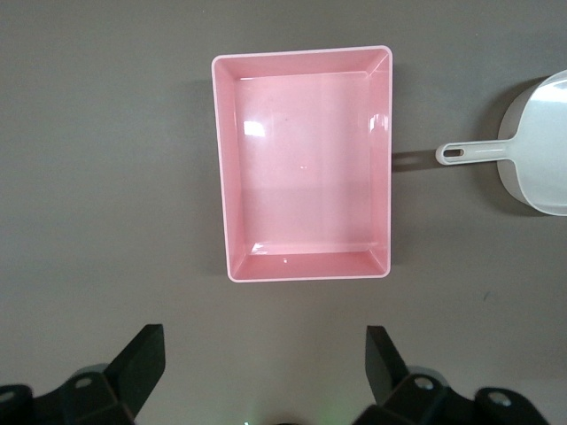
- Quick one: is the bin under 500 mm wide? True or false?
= True
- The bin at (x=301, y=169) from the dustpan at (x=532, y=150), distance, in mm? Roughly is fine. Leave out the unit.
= 382
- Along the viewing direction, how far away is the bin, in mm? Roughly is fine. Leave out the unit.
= 576
